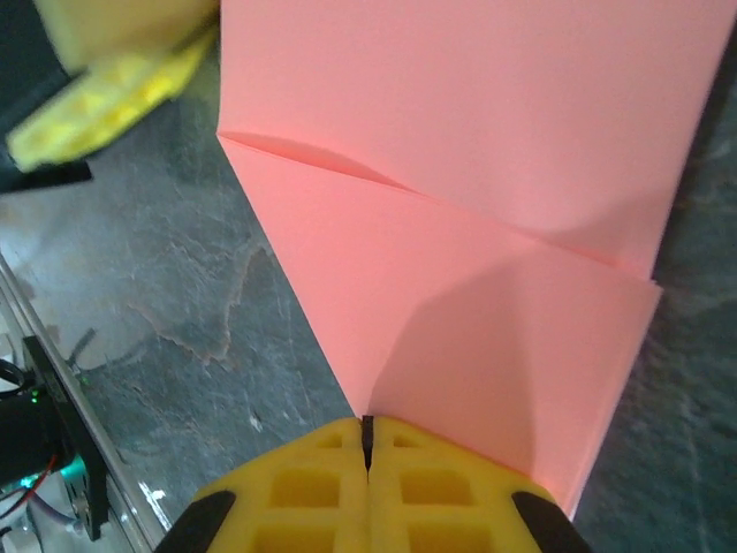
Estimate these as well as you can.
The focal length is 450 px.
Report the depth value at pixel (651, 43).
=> In camera coordinates, pixel (651, 43) has a depth of 5.1 cm.
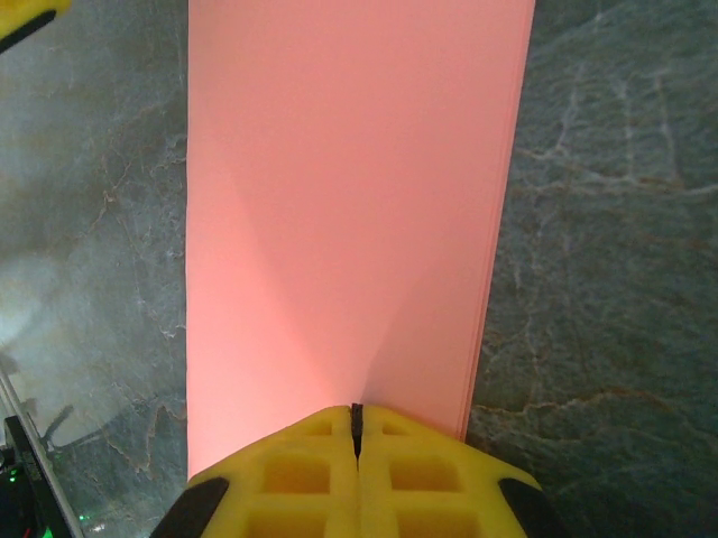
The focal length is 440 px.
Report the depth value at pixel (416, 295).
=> In camera coordinates, pixel (416, 295) has a depth of 8.1 cm.
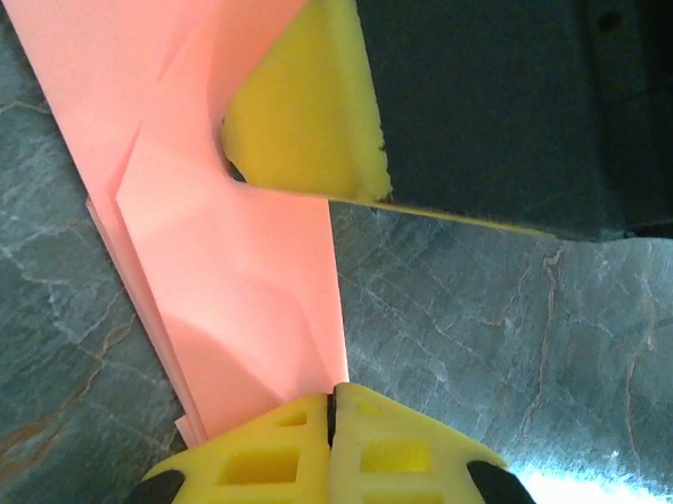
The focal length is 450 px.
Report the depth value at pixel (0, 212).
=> In camera coordinates, pixel (0, 212) has a depth of 6.3 cm.
